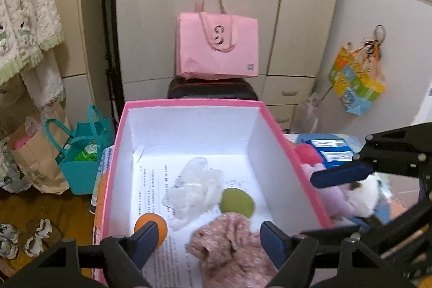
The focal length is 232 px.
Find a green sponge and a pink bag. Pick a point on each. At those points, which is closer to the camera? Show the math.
Green sponge: at (237, 201), depth ≈ 30.3 cm
Pink bag: at (216, 48), depth ≈ 80.2 cm
Compare the depths: 30.3 < 80.2
Closer to the camera: green sponge
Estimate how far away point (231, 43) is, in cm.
80.4
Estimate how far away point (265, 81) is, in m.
1.112
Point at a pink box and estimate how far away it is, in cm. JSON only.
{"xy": [291, 163], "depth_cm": 26.6}
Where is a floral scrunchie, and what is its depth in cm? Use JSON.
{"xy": [229, 246], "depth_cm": 24.9}
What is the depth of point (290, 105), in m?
1.276
